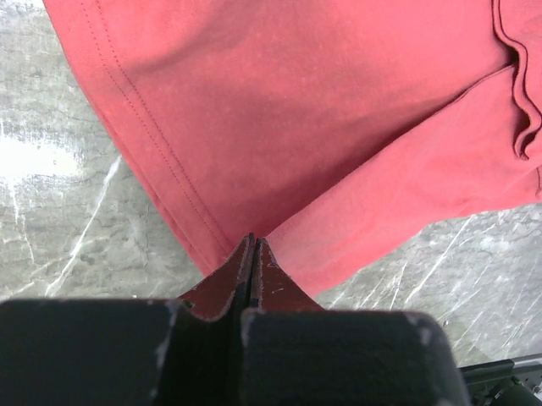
Between the point at (365, 157) and the point at (412, 245), the one lying at greater depth is the point at (412, 245).
Measured from the camera, the point at (473, 301) is 36.6 cm away.
From the camera's viewpoint, the farther of the point at (537, 145) and the point at (277, 109) is the point at (537, 145).
The distance from the camera to the point at (487, 32) is 22.3 cm.
From the lens, the point at (490, 65) is about 23.2 cm away.
